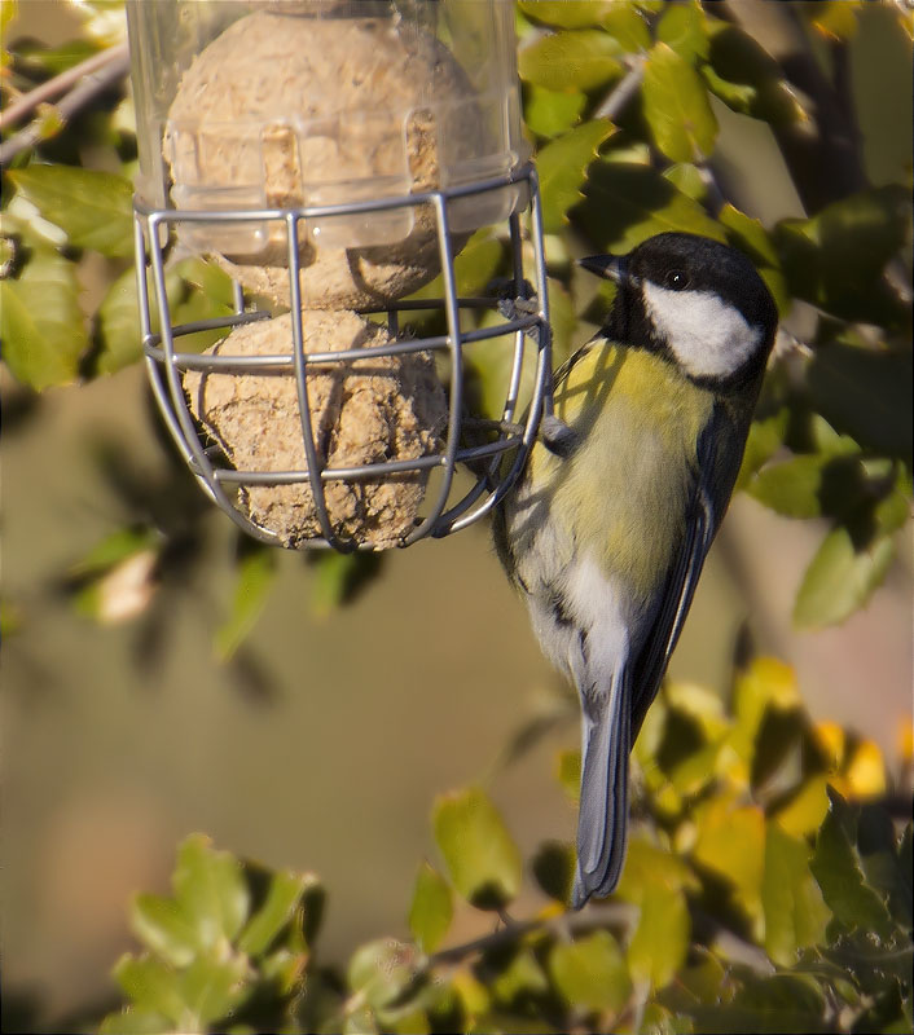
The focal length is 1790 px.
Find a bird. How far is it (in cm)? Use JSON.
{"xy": [633, 501], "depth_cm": 36.7}
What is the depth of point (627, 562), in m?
0.372
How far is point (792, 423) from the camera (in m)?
0.371
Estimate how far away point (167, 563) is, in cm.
39.6
